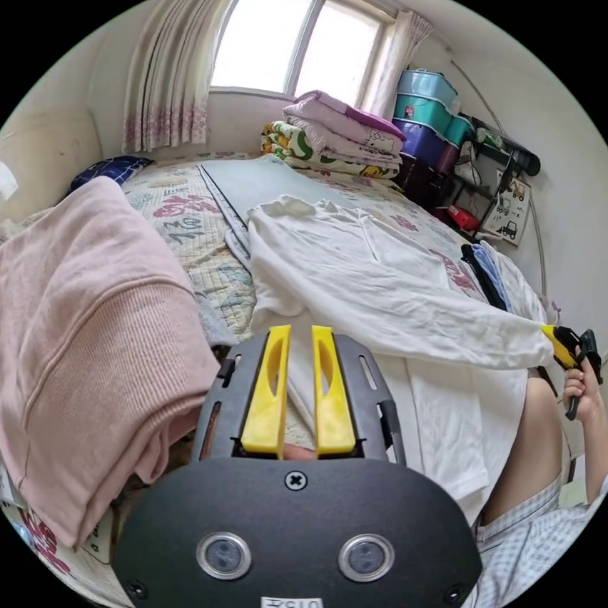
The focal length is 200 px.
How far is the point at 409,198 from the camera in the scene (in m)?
1.75

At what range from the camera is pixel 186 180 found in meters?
0.73

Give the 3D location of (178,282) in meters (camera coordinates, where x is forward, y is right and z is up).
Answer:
(0.140, -0.099, 0.019)

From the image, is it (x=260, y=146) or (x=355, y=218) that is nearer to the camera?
(x=355, y=218)

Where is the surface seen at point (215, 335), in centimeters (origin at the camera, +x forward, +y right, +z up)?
(17.7, -8.3, -2.8)

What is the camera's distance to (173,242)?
1.325ft

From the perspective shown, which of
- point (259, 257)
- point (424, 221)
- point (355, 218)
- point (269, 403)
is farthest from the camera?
point (424, 221)

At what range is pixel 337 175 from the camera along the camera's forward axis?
1.24m

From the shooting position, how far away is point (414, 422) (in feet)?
0.65

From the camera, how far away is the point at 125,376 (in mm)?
76

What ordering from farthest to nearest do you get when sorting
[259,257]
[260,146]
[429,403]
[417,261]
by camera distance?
[260,146] > [417,261] > [259,257] > [429,403]

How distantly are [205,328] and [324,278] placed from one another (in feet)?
0.78

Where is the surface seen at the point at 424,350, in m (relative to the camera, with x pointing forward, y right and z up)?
(0.261, 0.180, -0.065)

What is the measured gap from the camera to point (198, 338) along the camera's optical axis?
4.98 inches

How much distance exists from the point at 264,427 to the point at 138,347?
0.09 metres

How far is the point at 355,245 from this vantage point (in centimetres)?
49.0

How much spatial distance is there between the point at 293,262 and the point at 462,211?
2.35 metres

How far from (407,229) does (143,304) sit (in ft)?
3.09

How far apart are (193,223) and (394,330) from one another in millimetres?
529

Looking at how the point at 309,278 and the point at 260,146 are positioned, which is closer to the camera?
the point at 309,278

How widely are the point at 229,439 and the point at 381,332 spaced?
262 millimetres

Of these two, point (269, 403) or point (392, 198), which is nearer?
point (269, 403)

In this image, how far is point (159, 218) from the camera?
0.45m
